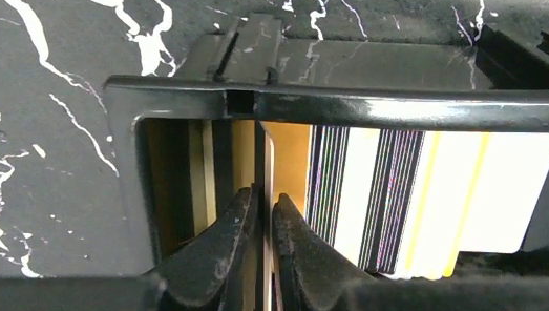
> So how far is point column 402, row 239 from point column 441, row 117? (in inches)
Around 3.5 inches, point to point.
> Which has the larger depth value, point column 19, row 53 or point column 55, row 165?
The farther one is point column 55, row 165.
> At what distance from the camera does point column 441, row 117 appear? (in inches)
That's 4.3 inches.
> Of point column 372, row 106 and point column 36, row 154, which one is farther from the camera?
It would be point column 36, row 154.
